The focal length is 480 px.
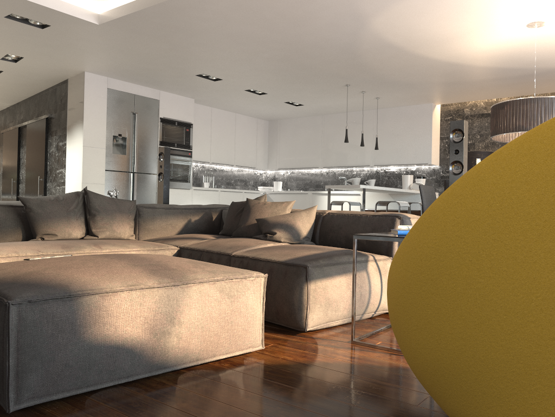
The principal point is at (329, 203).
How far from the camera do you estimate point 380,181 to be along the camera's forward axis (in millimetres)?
8957

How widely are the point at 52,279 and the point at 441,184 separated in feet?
23.7

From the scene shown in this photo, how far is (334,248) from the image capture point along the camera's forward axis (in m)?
3.01

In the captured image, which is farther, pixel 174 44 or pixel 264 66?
pixel 264 66

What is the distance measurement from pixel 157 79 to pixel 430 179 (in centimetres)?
472

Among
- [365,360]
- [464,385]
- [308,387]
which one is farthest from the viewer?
[365,360]

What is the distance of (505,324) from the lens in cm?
94

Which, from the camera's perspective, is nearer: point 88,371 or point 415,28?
point 88,371

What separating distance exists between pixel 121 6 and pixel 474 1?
331cm

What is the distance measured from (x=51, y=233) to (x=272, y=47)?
3158 mm

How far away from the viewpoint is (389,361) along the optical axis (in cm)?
218

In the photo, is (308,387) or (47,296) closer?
(47,296)

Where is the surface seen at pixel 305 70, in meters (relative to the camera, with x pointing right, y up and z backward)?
(-0.31, 1.76, -6.29)

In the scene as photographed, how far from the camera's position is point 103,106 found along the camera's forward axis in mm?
6821

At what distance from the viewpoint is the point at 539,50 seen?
5.31 m

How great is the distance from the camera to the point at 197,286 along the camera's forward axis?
6.51 ft

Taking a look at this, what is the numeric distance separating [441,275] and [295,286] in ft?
5.43

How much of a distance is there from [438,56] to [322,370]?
452 cm

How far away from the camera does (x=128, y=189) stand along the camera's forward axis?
7.15 m

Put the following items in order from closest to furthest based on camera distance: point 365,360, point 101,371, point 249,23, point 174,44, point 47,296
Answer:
point 47,296 → point 101,371 → point 365,360 → point 249,23 → point 174,44

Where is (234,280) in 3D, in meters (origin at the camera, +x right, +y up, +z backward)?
(-0.42, -0.34, -2.12)

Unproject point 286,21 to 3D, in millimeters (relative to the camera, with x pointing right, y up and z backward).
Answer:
(-417, 1774, -4648)

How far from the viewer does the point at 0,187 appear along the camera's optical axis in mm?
9486
